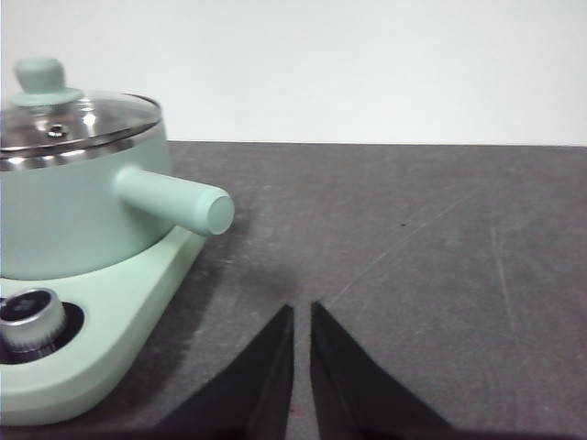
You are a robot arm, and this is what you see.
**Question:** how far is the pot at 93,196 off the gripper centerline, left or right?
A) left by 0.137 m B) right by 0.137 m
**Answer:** A

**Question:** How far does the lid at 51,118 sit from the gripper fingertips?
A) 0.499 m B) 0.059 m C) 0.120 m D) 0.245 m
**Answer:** D

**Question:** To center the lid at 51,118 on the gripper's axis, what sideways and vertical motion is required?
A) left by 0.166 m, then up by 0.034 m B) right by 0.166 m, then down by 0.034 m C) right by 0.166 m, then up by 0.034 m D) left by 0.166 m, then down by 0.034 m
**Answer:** A

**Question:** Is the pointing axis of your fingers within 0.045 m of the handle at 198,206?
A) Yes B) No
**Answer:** B

